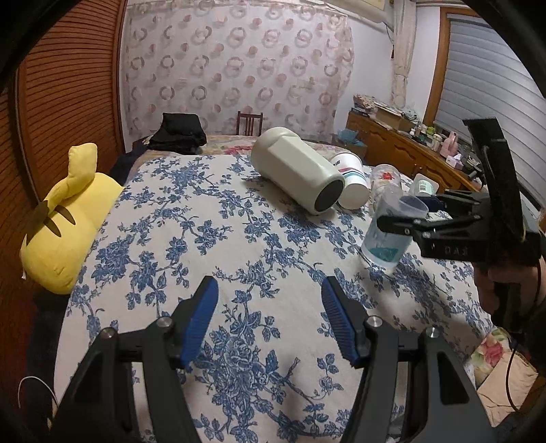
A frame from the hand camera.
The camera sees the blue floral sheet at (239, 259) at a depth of 0.21 meters.
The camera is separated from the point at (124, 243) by 0.20 meters.
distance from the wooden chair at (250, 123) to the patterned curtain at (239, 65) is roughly 0.62 meters
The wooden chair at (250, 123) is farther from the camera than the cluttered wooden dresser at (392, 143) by 0.44 meters.
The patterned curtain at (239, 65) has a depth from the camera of 1.50 meters.
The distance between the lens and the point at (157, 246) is 0.21 meters.
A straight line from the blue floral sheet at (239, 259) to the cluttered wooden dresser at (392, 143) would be 1.80 meters long.
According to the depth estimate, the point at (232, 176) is 0.35 meters from the camera.
